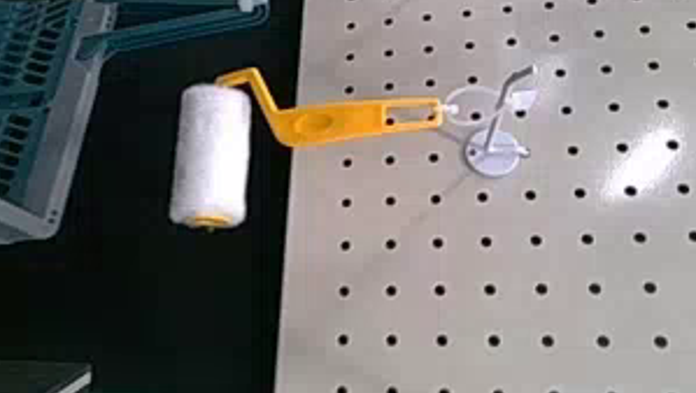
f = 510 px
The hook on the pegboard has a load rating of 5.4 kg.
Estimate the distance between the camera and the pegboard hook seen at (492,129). 0.283 m
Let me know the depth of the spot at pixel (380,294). 0.300 m
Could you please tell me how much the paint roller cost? Sorry, the photo can't tell me that.
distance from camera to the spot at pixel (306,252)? 0.317 m
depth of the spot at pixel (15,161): 0.286 m
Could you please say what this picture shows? It shows a small paint roller with a yellow handle hanging from a hook on a light-coloured pegboard.
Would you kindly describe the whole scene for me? A small paint roller with a yellow handle and a white sleeve hangs from a hook on a pale pegboard full of dark holes. To the left is a dark area, with part of a teal and grey slatted object in the upper corner.
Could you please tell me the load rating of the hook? The hook's load rating is 5.4 kg.
